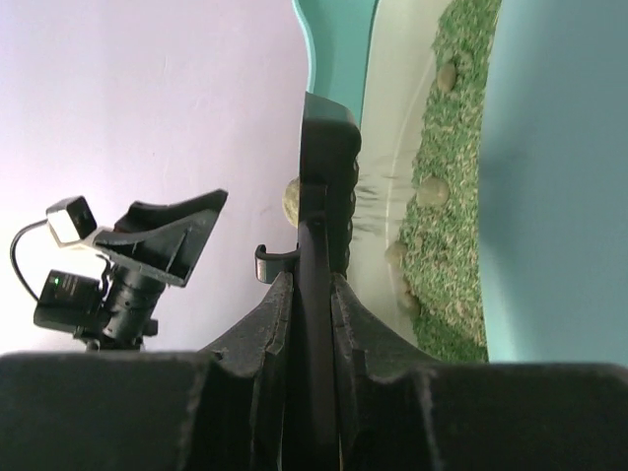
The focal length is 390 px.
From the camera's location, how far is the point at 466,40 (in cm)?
35.7

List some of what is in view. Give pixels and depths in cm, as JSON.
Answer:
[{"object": "scoop handle", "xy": [315, 295], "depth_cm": 12.3}]

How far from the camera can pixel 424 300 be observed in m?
0.402

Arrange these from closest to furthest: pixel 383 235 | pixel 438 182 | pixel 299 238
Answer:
1. pixel 299 238
2. pixel 438 182
3. pixel 383 235

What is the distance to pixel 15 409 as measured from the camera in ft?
0.102

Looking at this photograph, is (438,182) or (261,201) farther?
(261,201)

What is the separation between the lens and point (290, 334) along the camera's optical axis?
10.9cm

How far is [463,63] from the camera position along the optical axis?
36.2 cm

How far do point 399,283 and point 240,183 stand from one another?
500 millimetres

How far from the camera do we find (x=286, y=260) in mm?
149

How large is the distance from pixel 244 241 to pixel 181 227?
0.485m

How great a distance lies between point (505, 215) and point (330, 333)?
0.241 ft

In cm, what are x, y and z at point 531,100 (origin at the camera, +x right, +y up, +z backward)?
(6.8, 4.2, -11.9)

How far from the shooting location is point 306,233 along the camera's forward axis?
0.155 m

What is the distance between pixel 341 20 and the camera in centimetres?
33.8

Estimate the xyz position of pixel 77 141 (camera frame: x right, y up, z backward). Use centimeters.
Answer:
(-45.0, 17.9, -72.9)

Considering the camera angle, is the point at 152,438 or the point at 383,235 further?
the point at 383,235

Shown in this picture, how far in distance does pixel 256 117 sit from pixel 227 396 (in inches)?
32.11
